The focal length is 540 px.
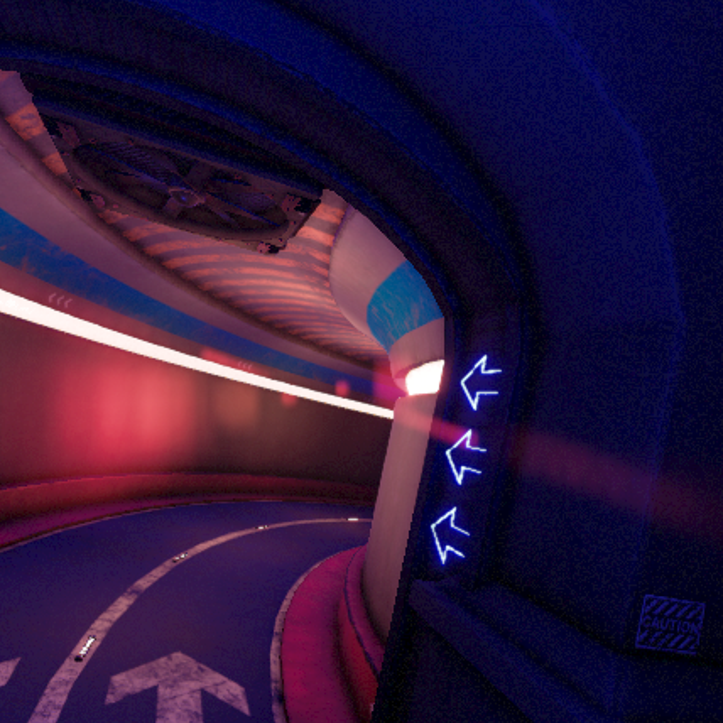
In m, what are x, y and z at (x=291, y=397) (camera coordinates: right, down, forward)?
(-5.58, 2.95, 41.49)

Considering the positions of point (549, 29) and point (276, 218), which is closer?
point (549, 29)

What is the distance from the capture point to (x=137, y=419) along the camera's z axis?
28372mm

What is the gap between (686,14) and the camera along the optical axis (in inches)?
264

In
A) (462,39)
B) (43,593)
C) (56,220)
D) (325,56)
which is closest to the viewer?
(462,39)

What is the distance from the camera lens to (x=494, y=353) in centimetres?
997

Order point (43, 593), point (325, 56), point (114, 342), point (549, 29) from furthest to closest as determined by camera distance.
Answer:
point (114, 342), point (43, 593), point (325, 56), point (549, 29)

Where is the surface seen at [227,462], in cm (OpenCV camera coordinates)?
(-942, 707, 3650)

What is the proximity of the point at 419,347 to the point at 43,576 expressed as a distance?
13228mm

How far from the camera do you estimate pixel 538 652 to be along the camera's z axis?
667 cm

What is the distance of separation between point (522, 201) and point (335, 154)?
351 centimetres

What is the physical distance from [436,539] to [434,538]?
0.10 m

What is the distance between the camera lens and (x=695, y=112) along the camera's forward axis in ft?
22.0

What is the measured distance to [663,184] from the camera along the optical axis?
21.3ft

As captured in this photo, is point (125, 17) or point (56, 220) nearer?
point (125, 17)

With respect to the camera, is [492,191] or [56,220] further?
[56,220]

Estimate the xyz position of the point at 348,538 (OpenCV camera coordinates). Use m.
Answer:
(-0.84, 10.40, 31.05)

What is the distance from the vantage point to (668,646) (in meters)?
6.28

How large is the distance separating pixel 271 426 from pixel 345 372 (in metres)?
7.57

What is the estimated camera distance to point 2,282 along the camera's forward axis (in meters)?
17.4

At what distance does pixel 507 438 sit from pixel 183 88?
7.99 m

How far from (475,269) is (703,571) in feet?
18.8

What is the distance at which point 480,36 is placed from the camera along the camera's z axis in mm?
6838
